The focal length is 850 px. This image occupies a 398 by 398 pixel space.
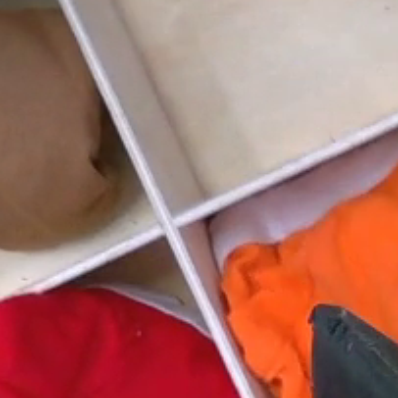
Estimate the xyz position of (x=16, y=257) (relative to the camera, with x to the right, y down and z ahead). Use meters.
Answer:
(-0.065, 0.021, 0.298)

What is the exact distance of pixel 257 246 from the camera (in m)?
0.253

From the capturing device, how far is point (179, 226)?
23.6 centimetres

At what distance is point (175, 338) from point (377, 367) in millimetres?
148

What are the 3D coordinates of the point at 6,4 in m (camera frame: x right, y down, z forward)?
(-0.068, -0.068, 0.295)

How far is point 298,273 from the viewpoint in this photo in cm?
24.2

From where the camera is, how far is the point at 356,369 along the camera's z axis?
0.119 metres

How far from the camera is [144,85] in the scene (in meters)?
0.273

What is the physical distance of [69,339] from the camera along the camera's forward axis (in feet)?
0.784

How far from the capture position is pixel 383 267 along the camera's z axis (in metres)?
0.230

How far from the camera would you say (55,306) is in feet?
0.791

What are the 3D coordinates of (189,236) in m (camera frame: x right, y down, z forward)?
(-0.003, 0.011, 0.242)

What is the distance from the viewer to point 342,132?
0.270 metres
